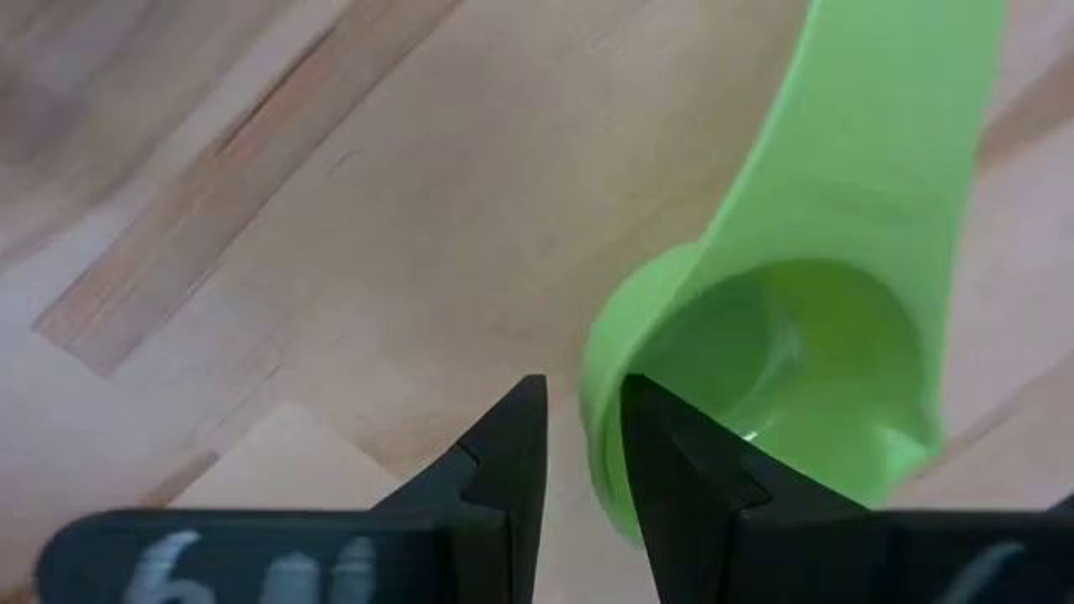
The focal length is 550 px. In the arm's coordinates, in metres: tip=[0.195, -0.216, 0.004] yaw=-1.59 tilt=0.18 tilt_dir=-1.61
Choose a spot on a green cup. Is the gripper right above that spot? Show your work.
Green cup: pixel (789, 336)
Going straight down, the gripper lands at: (570, 361)
Gap right in the picture ≈ 0.049 m
Gap up in the picture ≈ 0.006 m
Picture right, in the arm's axes = (cos(yaw), sin(yaw)) = (cos(-1.59), sin(-1.59)) = (-0.019, -1.000)
Picture up, in the arm's axes = (-sin(yaw), cos(yaw)) = (1.000, -0.019)
Move = gap right * picture right + gap up * picture up = 0.049 * (-0.019, -1.000) + 0.006 * (1.000, -0.019) = (0.005, -0.049) m
New position = tip + move = (0.195, -0.216) + (0.005, -0.049) = (0.200, -0.265) m
Length of the move = sqrt(0.005^2 + (-0.049)^2) = 0.049 m
Lined up (within 0.02 m)? 0.049 >= 0.02, so no
